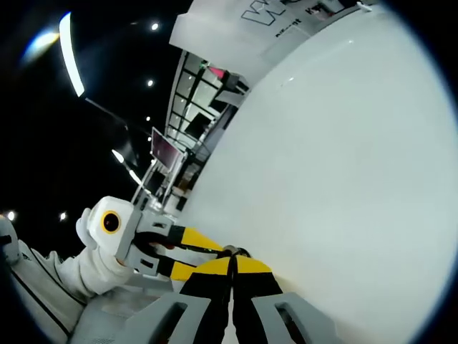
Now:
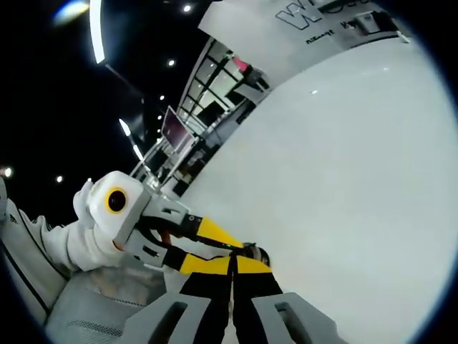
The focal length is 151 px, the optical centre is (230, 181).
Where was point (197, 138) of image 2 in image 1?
[185, 153]
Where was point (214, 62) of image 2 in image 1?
[191, 75]
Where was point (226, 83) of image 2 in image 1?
[207, 93]
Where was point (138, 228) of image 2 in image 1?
[134, 244]
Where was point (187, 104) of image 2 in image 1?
[174, 121]
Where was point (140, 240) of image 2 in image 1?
[137, 254]
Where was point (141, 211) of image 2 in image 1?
[134, 228]
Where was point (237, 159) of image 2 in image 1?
[222, 166]
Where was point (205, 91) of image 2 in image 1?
[188, 105]
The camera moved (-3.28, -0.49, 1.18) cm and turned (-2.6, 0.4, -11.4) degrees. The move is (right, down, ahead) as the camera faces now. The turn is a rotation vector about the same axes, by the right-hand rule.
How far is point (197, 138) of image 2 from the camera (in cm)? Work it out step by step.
Match in image 1: (185, 153)
Lens distortion: small
Without the rotation = (185, 153) rotated by (2.6, -0.4, 11.4) degrees = (191, 137)
Shift in x = 191 - 197 = -6 px, too small to triangulate
Depth ≈ 71.7 cm
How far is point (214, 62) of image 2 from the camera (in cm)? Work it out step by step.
Match in image 1: (191, 75)
Lens distortion: too large to triangulate
Depth ≈ 256.0 cm
